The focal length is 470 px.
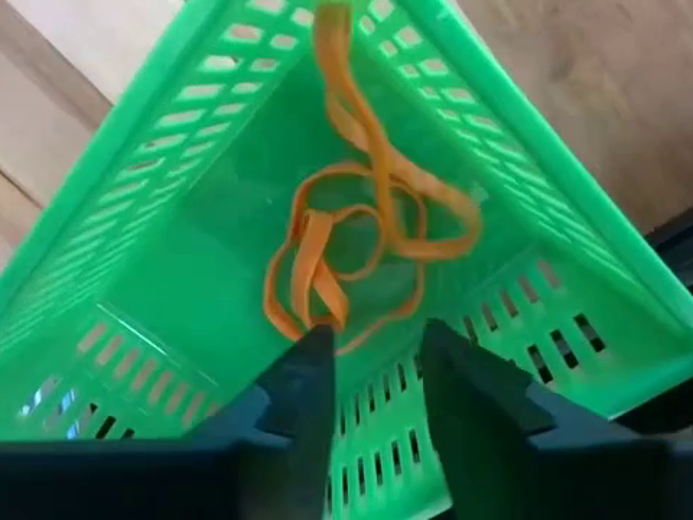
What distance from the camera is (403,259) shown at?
146 millimetres

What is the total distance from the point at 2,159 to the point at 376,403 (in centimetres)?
14.2

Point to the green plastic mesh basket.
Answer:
[562,275]

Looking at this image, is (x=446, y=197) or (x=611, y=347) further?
(x=446, y=197)

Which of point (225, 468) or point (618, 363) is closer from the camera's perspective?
point (225, 468)

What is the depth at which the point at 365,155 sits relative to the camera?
0.133 metres

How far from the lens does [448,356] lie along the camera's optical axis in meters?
0.084

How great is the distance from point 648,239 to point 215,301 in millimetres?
137

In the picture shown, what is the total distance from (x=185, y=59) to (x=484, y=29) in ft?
0.261

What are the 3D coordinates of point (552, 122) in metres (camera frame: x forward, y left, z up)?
(0.127, -0.056, 0.037)

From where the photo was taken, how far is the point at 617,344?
106 mm

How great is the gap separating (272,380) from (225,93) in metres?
0.063

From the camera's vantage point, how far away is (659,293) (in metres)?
0.089

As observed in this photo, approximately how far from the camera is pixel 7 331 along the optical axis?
112 millimetres

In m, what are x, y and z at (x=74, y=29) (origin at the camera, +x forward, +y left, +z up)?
(0.124, 0.073, 0.062)

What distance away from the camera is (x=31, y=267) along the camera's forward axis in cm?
9.3

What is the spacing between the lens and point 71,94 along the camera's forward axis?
0.132 meters
